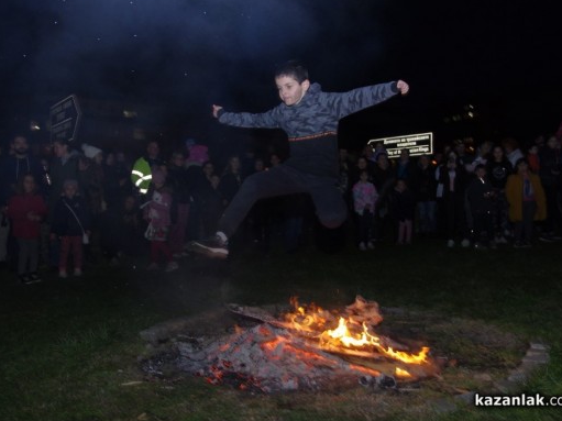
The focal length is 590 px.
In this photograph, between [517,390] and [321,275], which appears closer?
[517,390]

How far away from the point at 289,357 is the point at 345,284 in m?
3.31

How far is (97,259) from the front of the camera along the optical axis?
32.1 feet

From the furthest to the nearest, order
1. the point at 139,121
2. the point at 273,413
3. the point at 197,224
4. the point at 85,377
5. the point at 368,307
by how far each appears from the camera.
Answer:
the point at 139,121 → the point at 197,224 → the point at 368,307 → the point at 85,377 → the point at 273,413

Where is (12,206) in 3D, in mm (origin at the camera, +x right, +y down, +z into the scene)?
(-3699, -61, 8057)

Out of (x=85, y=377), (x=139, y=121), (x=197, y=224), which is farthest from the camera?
(x=139, y=121)

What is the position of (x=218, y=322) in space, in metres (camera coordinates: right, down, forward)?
(-0.60, 1.08, 5.64)

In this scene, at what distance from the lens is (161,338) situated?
16.9ft

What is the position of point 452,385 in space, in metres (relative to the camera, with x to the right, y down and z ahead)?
(1.13, 1.15, 3.88)

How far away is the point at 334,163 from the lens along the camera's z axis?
4684mm

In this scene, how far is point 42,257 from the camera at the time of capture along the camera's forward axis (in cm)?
998

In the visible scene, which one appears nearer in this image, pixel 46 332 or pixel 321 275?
pixel 46 332

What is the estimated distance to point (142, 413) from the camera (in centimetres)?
349

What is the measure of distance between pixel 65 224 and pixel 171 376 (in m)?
4.93

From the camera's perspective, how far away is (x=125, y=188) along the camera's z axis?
379 inches

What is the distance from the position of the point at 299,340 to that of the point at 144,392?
4.05ft

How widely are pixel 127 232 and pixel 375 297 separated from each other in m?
4.69

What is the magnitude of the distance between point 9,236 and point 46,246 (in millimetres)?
984

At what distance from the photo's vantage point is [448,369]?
4198 millimetres

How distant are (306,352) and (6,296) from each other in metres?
4.53

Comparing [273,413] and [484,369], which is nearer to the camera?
[273,413]

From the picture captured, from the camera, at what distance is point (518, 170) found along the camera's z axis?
10.5 m

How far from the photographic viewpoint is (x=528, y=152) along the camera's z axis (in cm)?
1128
